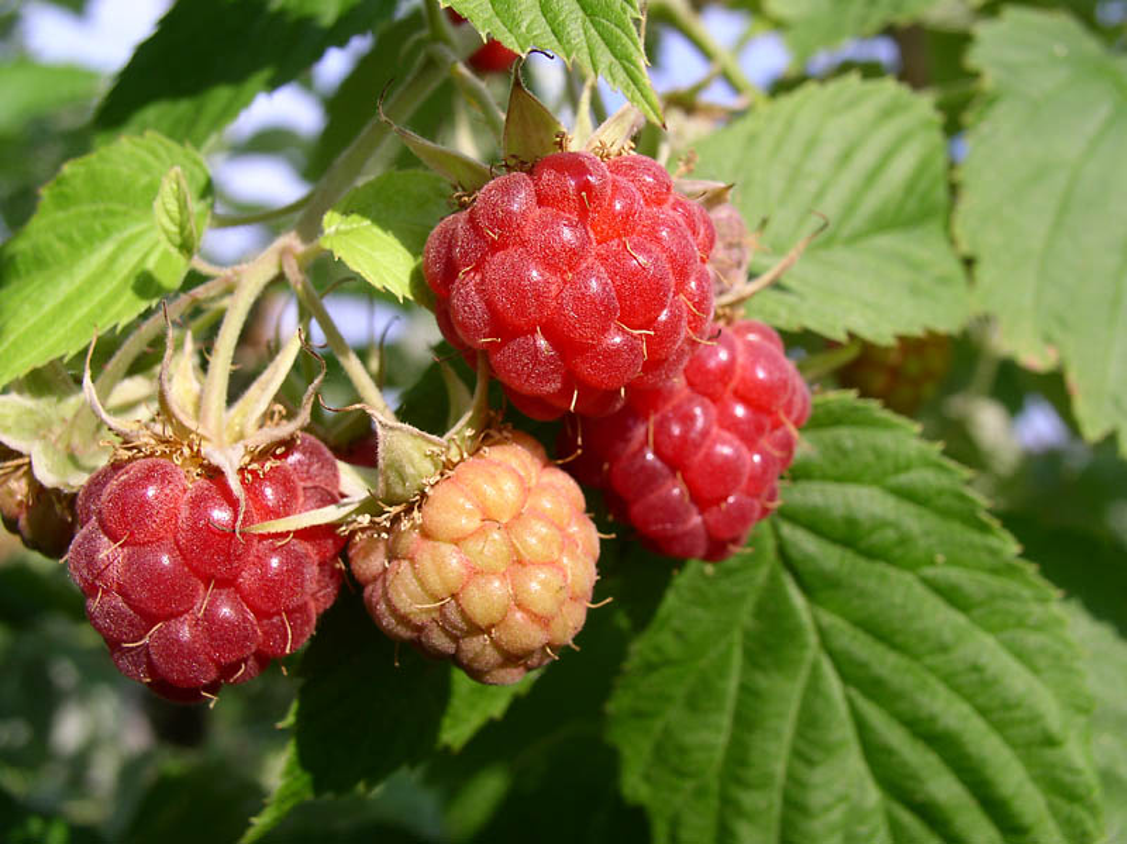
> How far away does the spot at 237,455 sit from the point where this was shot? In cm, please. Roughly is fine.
About 10 cm.
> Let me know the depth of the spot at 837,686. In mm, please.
About 136 mm.
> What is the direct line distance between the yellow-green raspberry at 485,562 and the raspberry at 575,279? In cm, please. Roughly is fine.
About 2 cm.
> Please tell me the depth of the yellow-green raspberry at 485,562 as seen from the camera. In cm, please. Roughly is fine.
About 11 cm.
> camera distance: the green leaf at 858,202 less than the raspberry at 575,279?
No.
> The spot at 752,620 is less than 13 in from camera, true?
Yes.
